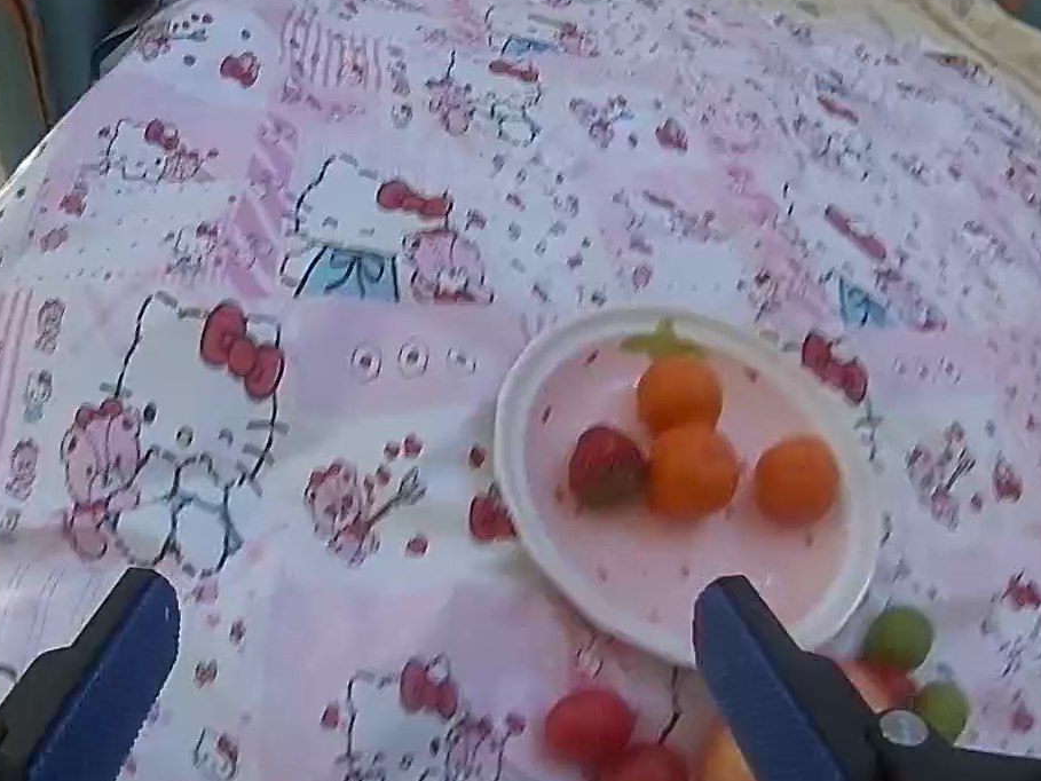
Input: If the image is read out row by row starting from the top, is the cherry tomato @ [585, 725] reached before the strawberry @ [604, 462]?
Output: no
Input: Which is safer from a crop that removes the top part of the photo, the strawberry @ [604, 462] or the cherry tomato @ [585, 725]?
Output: the cherry tomato
